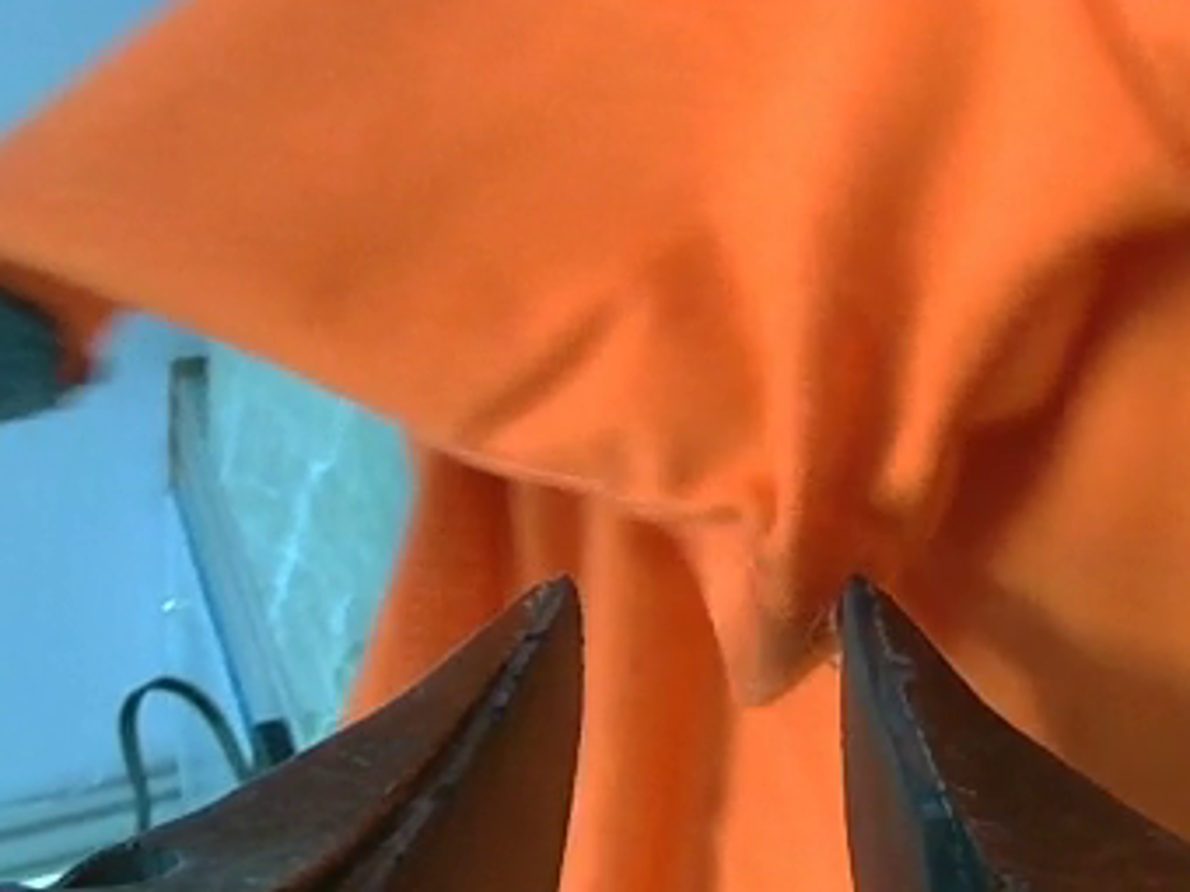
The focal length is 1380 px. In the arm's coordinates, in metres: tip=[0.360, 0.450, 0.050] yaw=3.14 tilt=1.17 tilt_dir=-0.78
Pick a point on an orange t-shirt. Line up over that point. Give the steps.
Orange t-shirt: pixel (1142, 138)
Where the gripper would land: (763, 608)
Gap right in the image ≈ 0.043 m
Gap up in the image ≈ 0.049 m
Image right, in the arm's axes = (cos(yaw), sin(yaw)) = (cos(3.14), sin(3.14)) = (-1.000, 0.002)
Image up, in the arm's axes = (-sin(yaw), cos(yaw)) = (-0.002, -1.000)
Move = gap right · image right + gap up · image up = 0.043 · (-1.000, 0.002) + 0.049 · (-0.002, -1.000) = (-0.043, -0.049) m
New position = tip + move = (0.360, 0.450) + (-0.043, -0.049) = (0.317, 0.401) m
Length of the move = √((-0.043)² + (-0.049)²) = 0.065 m
Lined up already (within 0.02 m)? 0.065 ≥ 0.02, so no
